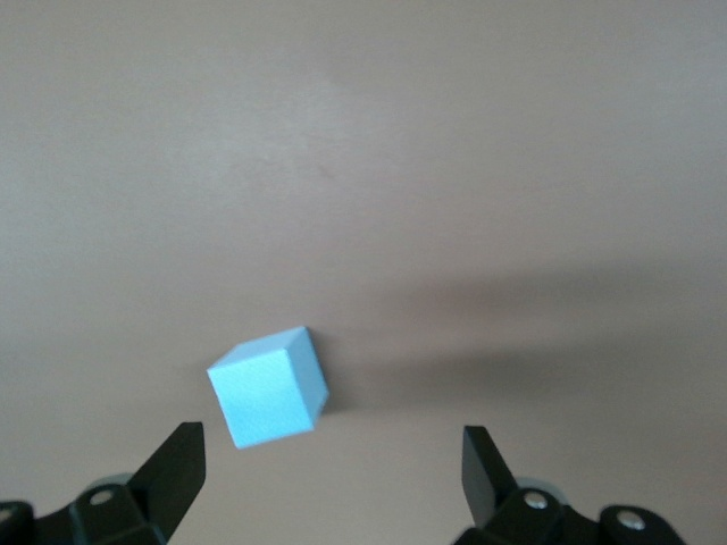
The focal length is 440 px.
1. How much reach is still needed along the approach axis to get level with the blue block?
128 mm
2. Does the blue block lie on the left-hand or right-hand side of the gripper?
left
